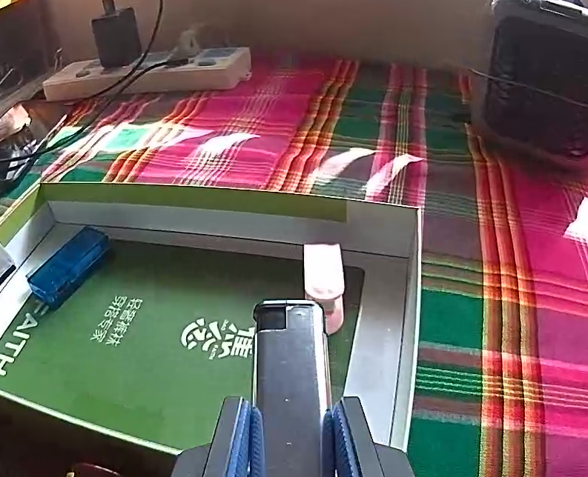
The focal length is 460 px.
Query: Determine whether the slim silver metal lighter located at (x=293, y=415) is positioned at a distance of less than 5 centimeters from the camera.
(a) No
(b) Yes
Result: a
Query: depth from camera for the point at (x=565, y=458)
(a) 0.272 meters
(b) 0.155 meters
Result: b
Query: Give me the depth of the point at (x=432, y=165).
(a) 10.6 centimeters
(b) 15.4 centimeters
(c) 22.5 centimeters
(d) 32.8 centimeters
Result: d
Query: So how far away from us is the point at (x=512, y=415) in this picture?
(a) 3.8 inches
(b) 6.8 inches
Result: b
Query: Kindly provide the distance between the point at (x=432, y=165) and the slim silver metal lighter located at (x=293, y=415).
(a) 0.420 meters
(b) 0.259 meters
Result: b
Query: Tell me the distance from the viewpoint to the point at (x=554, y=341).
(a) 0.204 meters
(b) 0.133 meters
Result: a
